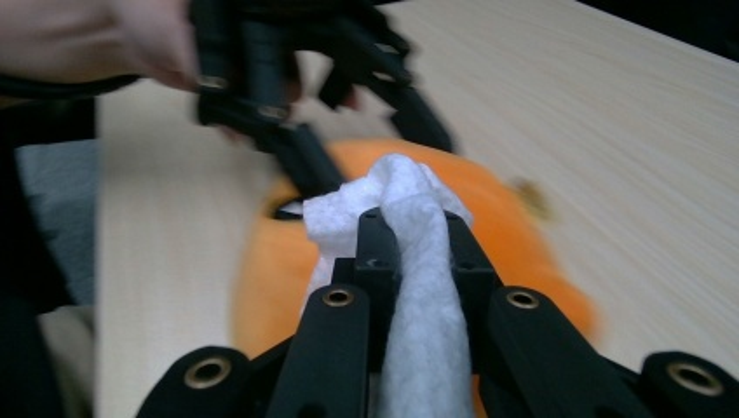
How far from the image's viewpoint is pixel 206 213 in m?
0.257

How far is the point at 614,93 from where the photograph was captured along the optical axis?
14.00 inches

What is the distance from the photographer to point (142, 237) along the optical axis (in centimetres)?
24.3

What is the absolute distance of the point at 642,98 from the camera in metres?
0.348

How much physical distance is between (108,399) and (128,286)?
2.51 inches

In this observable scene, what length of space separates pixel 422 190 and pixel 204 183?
21.8cm

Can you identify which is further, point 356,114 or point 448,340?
point 356,114

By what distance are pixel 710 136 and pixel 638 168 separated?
8.5 cm

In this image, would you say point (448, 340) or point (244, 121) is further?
point (244, 121)

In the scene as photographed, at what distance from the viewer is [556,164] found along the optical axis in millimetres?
286

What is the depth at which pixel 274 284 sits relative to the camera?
11.0 centimetres

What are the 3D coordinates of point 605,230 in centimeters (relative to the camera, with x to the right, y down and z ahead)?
(15.1, 1.4, 24.0)

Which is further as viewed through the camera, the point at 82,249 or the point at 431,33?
the point at 82,249

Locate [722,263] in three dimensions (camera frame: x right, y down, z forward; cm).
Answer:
(20.8, 3.2, 22.1)

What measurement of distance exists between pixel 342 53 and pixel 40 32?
0.175 meters

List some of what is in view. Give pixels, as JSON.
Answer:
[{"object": "plush", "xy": [522, 253]}]

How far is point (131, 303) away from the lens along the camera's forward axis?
0.210m

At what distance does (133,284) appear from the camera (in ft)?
0.718
